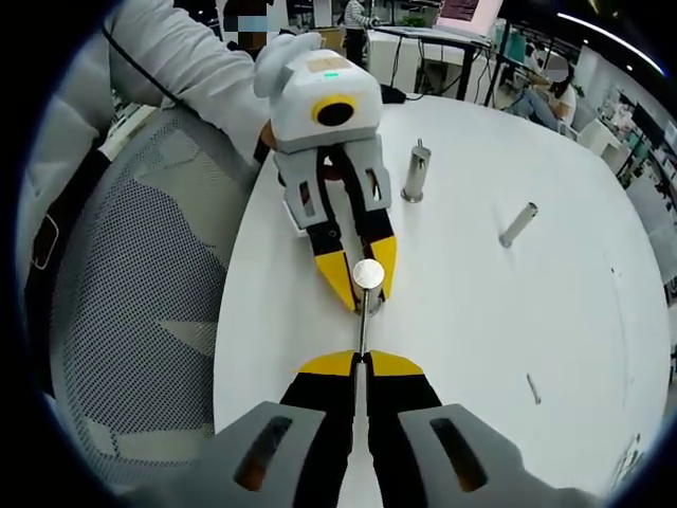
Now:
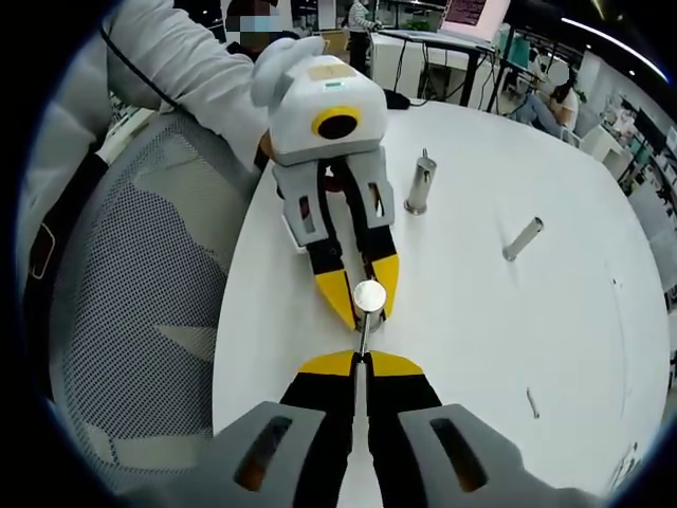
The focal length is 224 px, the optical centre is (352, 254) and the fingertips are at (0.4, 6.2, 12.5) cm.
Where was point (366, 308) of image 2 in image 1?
[365, 285]
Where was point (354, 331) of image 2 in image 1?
[354, 313]
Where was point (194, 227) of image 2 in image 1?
[195, 222]
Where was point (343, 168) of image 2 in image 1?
[341, 156]
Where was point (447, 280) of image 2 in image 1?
[445, 266]
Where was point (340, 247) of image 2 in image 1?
[339, 229]
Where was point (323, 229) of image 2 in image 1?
[322, 212]
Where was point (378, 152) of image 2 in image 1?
[374, 140]
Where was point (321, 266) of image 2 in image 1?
[321, 247]
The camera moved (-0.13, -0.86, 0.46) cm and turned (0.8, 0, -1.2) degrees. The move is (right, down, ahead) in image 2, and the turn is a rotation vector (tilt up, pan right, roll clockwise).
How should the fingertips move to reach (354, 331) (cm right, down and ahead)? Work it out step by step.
In image 1: (354, 313)
Lens distortion: too large to triangulate
Depth by eye ≈ 17.8 cm
Right of the camera ≈ 0.2 cm
Down from the camera ≈ 6.4 cm
From the fingertips = (right, down, depth) − fingertips = (0.2, 6.4, 17.8) − (0.4, 6.2, 12.5) = (-0.2, 0.2, 5.3) cm
Would closing now pinch that exact spot? no
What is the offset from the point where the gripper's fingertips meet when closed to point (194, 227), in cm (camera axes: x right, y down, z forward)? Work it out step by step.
In image 1: (195, 222)
Lens distortion: too large to triangulate
Depth by eye ≈ 20.5 cm
Right of the camera ≈ -18.0 cm
Down from the camera ≈ -3.1 cm
From the fingertips = (right, down, depth) − fingertips = (-18.0, -3.1, 20.5) − (0.4, 6.2, 12.5) = (-18.4, -9.3, 8.0) cm
Would closing now pinch that exact spot? no
